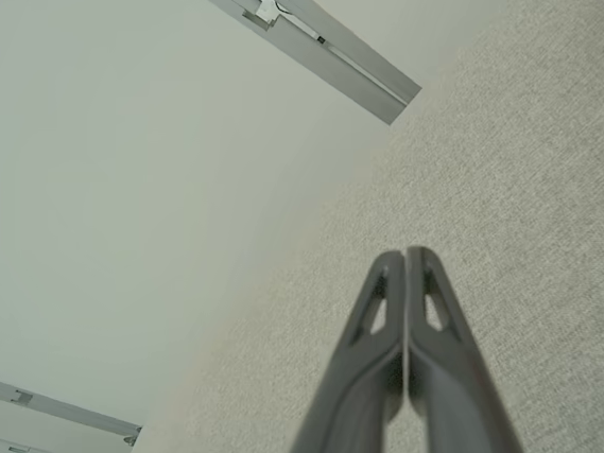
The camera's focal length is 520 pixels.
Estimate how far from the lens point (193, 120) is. about 78.7 cm
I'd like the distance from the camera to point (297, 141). about 79.4 cm
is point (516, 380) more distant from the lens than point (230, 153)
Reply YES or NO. NO
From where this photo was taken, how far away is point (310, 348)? about 34.7 cm
